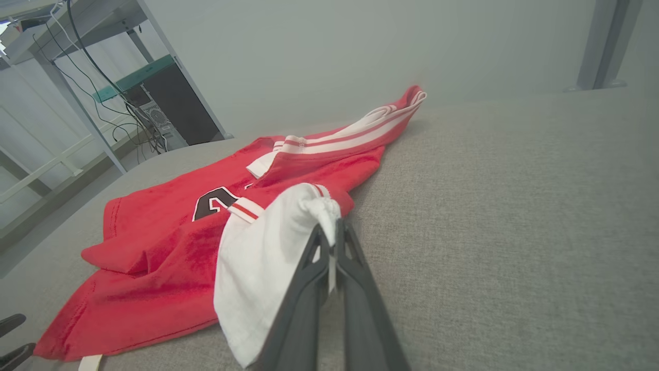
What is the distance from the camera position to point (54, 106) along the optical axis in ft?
4.50

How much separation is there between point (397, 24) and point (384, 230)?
495mm

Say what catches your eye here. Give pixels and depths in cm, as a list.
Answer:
- computer tower (154, 107): 111.0 cm
- jersey (170, 248): 21.8 cm

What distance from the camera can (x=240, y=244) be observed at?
0.496 ft

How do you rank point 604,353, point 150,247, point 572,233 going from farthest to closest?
point 150,247 > point 572,233 > point 604,353

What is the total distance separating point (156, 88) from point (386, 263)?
1.31 meters

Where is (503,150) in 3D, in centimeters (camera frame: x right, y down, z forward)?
(14.8, -2.9, 21.6)

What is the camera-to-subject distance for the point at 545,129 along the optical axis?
0.22 meters

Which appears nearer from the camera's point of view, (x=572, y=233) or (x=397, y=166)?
(x=572, y=233)

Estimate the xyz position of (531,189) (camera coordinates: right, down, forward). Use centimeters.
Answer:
(14.0, 0.3, 17.6)

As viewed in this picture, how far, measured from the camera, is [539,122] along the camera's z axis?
23.5cm

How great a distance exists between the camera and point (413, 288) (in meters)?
0.15

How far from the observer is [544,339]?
0.369 ft

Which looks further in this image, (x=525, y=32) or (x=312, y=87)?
(x=312, y=87)

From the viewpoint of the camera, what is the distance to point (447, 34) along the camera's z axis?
49.8 cm

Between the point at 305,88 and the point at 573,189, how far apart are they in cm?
61.6

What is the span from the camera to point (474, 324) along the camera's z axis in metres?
0.13

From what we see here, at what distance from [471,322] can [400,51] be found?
0.55m
